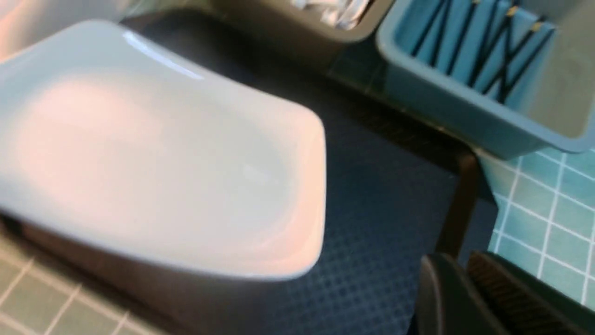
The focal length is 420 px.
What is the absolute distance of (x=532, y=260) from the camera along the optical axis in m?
0.437

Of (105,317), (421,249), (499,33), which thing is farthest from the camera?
(499,33)

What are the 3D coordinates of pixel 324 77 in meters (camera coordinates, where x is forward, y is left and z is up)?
(0.486, -0.021, 0.113)

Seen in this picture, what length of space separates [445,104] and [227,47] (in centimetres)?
25.2

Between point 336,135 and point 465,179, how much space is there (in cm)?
14.6

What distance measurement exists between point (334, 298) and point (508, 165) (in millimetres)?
259

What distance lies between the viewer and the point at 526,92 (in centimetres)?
52.2

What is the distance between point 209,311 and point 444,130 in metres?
0.317

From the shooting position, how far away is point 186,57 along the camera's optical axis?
47.4 centimetres

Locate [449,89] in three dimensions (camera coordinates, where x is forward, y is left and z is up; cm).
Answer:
(39.9, -13.6, 8.1)

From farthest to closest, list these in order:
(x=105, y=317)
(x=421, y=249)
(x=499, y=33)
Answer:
(x=499, y=33), (x=421, y=249), (x=105, y=317)

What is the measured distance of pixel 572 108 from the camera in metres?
0.441

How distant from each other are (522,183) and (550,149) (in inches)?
2.66

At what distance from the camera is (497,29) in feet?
1.852

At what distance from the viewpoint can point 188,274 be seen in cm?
37.8

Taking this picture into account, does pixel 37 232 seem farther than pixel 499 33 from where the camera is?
No

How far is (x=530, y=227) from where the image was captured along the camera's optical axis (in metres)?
0.453

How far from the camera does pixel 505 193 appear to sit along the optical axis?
1.532ft

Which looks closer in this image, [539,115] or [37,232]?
[37,232]

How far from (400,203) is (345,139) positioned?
0.092 m

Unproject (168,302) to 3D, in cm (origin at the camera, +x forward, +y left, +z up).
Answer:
(36.5, 11.9, -10.9)

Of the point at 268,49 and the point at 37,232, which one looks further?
the point at 268,49

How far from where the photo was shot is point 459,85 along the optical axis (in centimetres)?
40.1
